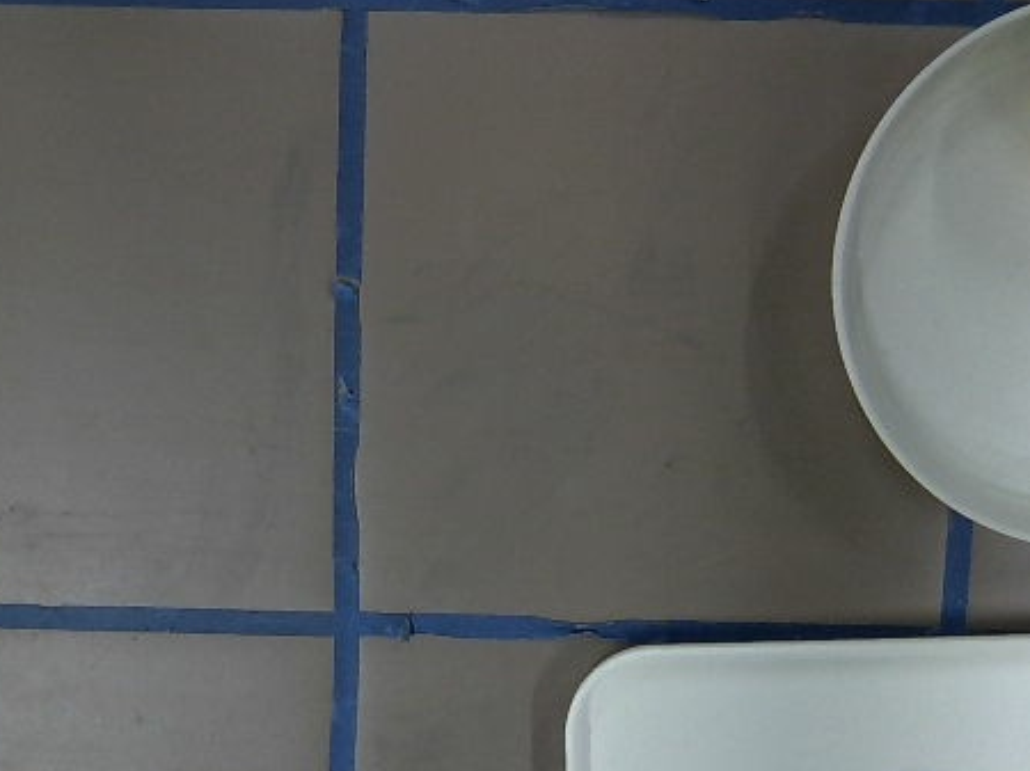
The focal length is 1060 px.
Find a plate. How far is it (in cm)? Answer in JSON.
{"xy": [1024, 296], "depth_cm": 40.5}
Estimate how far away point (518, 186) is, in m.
0.403
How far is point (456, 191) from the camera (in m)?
0.403
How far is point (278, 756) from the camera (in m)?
0.423
